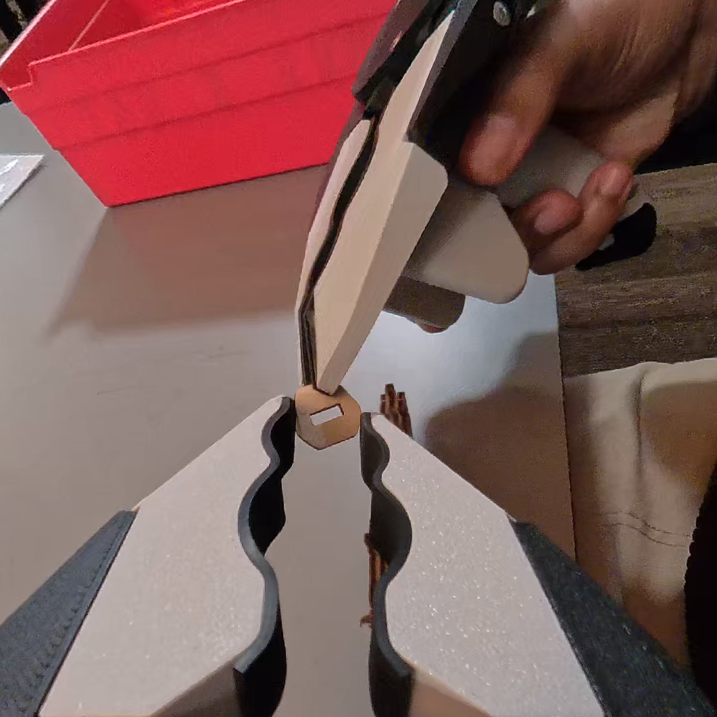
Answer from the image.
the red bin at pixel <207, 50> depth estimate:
35.1 centimetres
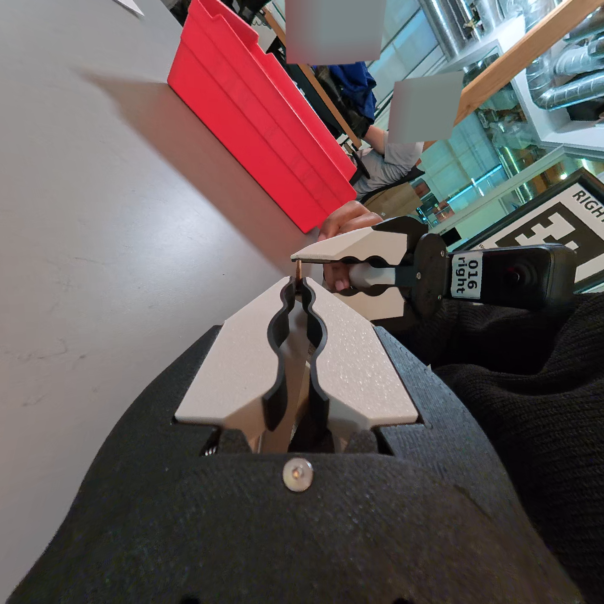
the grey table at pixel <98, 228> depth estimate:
16.4 centimetres
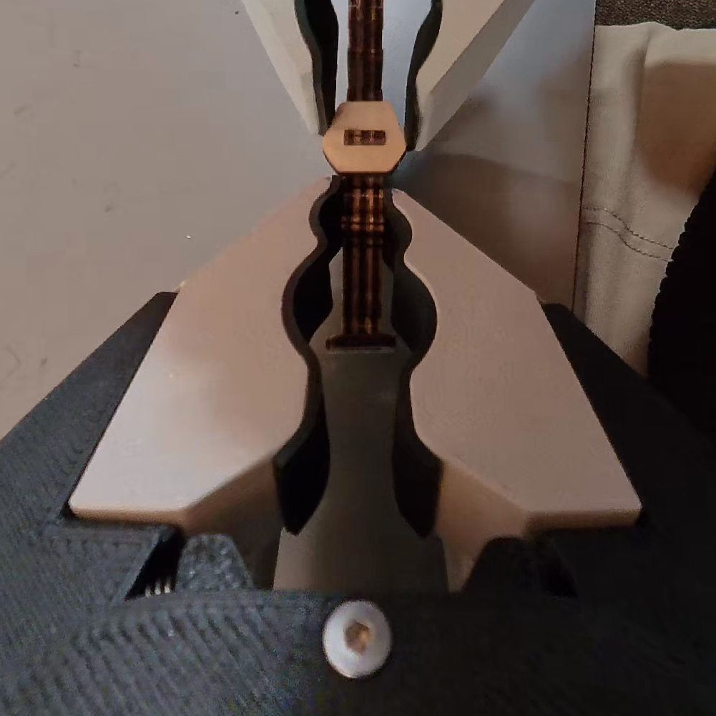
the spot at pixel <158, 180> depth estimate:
16.6 centimetres
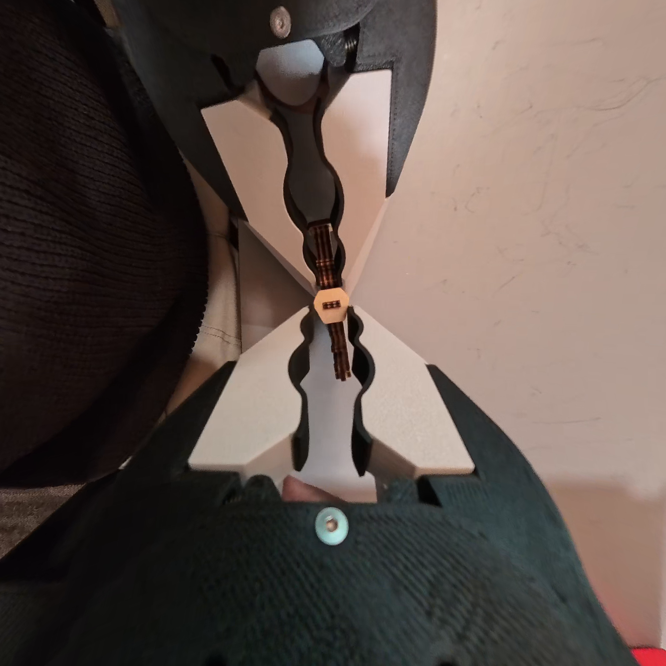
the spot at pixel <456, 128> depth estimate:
17.6 centimetres
